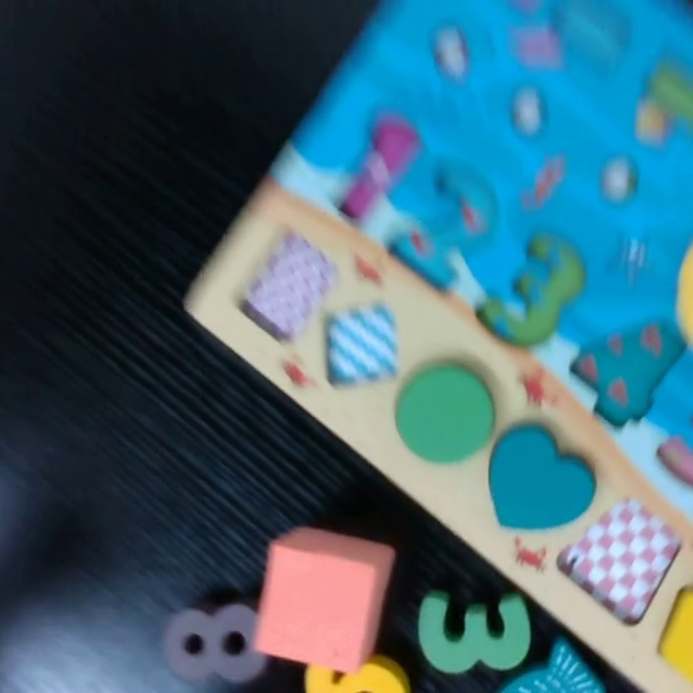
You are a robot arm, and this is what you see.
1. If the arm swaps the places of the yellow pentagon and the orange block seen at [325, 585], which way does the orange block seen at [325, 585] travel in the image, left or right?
Right.
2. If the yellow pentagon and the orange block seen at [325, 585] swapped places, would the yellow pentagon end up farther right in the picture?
No.
